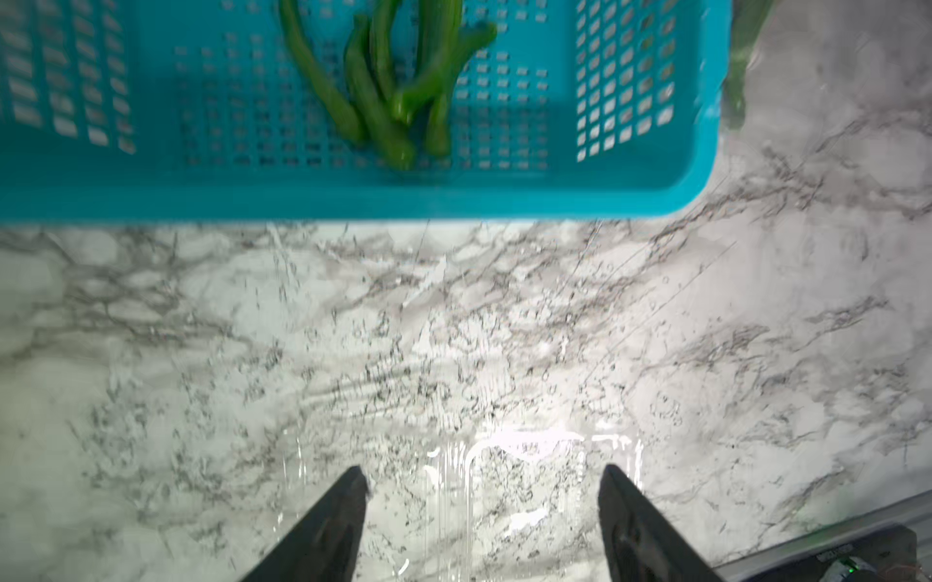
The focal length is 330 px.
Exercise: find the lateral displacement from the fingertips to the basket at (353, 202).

5.1 centimeters to the left

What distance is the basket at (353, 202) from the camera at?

around 13.8 centimeters

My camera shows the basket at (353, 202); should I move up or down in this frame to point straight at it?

up

